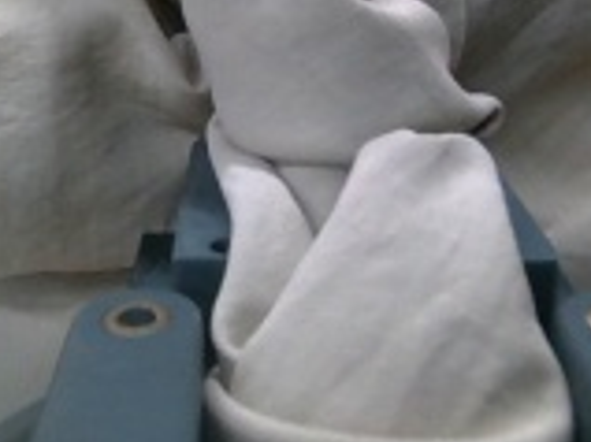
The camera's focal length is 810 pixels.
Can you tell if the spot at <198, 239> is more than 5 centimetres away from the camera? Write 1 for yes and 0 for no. 1
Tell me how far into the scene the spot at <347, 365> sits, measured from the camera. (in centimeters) 7.1 centimetres.
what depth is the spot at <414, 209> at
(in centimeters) 8.2 centimetres.
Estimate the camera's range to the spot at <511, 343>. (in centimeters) 7.3 centimetres.
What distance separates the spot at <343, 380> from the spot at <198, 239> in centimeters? 2.4 centimetres.
